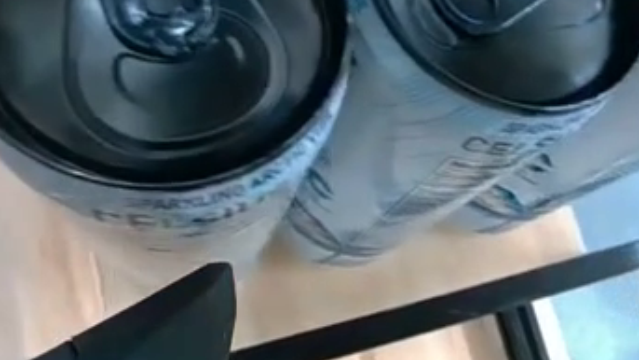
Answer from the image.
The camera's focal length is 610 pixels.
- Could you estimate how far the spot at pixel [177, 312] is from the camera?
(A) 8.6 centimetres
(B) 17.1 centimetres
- A
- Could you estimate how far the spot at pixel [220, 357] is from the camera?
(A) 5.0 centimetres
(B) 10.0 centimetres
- B
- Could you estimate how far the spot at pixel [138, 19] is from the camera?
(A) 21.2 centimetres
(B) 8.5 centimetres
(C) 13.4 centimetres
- B
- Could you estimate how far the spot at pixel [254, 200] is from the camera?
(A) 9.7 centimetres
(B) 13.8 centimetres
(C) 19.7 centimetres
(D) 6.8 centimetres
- A
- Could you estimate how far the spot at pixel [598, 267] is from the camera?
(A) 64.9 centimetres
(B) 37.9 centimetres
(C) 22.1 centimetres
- C
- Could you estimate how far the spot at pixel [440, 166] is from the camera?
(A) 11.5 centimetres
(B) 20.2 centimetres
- A
